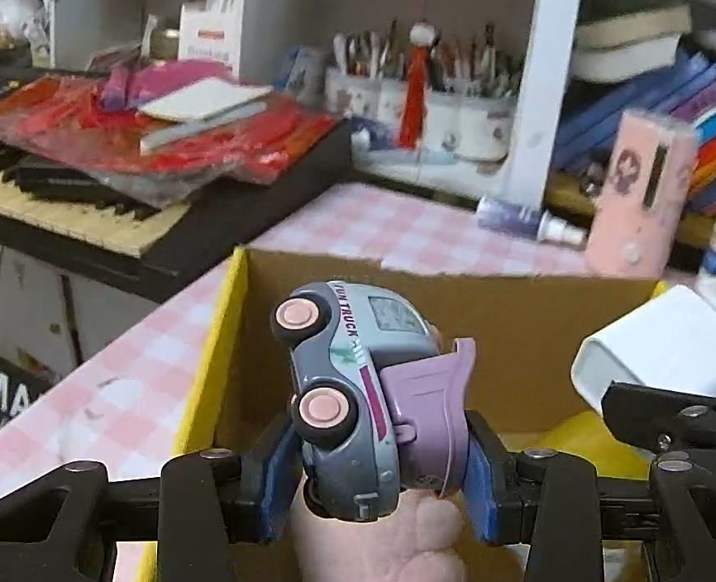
The toy truck at (361, 396) and the open cardboard box at (216, 361) are 0.13 m apart.
How much farther the open cardboard box at (216, 361) is than the toy truck at (361, 396) from the camera: 0.11 m.
In this image, the depth of point (389, 235) is roughly 0.62 m.
Point (477, 445) lies at roughly 0.12 m from the camera.
Of point (582, 232) and point (341, 336), the more distant from the viewpoint is point (582, 232).
The distance of point (582, 232) from point (341, 336) is about 0.55 m.
The estimated depth of point (16, 559) from the camera is 0.06 m.
